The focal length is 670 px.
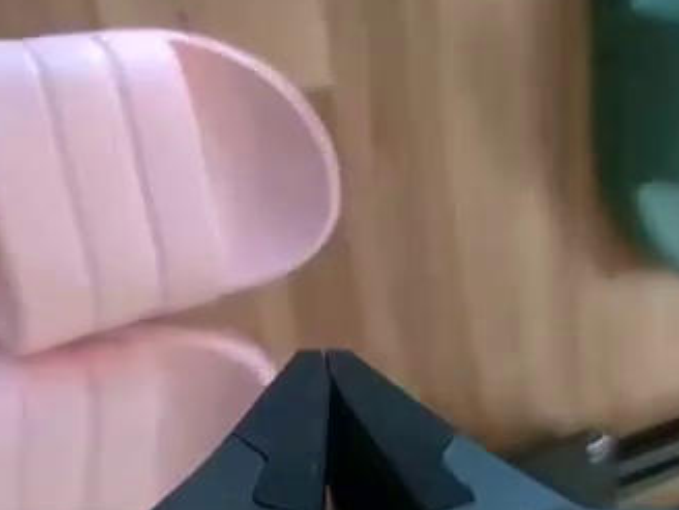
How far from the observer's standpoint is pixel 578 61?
1.092 feet

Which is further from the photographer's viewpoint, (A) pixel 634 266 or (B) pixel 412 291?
(A) pixel 634 266

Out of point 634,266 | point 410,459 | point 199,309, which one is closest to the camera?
point 410,459

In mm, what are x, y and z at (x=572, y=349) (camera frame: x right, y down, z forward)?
(117, 48, 355)

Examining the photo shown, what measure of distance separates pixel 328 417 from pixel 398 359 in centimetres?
23.2

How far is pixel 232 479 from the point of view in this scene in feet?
0.207

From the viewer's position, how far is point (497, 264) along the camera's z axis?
0.328 meters

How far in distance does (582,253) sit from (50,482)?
266 millimetres

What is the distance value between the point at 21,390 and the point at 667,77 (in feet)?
0.942

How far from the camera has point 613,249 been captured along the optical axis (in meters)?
0.357

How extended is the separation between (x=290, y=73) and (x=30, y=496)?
0.185m

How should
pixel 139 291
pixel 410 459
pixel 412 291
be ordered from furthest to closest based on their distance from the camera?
1. pixel 412 291
2. pixel 139 291
3. pixel 410 459

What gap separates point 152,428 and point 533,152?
21.4 cm

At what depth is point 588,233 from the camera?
0.349 m

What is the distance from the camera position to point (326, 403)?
84mm

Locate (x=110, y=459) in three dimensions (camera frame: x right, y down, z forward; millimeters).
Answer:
(-81, 72, 228)

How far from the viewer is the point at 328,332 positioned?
0.294 meters

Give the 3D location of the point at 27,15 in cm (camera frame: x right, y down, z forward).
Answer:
(-11.0, -8.5, 22.7)

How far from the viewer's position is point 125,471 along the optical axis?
0.756ft

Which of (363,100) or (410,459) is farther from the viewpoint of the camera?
(363,100)

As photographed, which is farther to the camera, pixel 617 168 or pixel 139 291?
pixel 617 168

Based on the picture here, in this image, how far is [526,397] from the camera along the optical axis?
34.6cm

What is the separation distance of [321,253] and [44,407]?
12.7 cm
